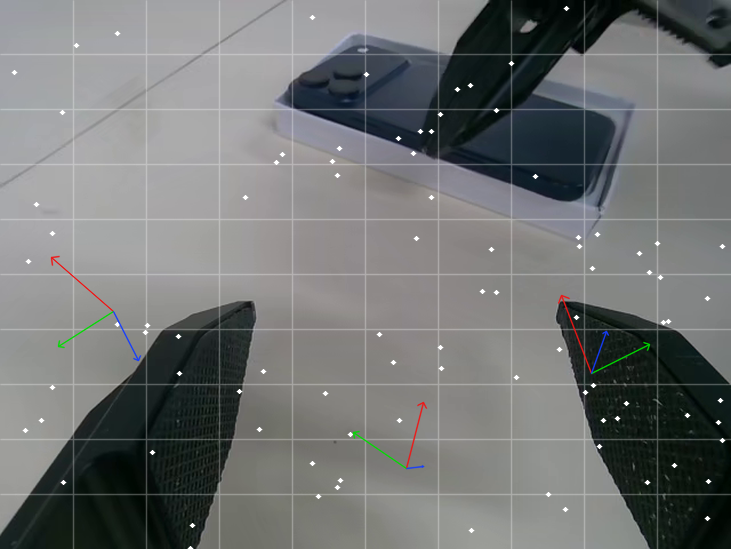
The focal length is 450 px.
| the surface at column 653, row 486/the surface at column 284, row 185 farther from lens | The surface at column 284, row 185. |
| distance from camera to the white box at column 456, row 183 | 8.3 in. |
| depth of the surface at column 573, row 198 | 7.5 in. |
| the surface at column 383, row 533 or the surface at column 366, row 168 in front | The surface at column 383, row 533. |
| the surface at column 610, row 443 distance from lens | 3.2 in. |
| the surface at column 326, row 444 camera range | 4.8 in. |
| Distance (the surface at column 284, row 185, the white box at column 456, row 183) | 3.3 in. |
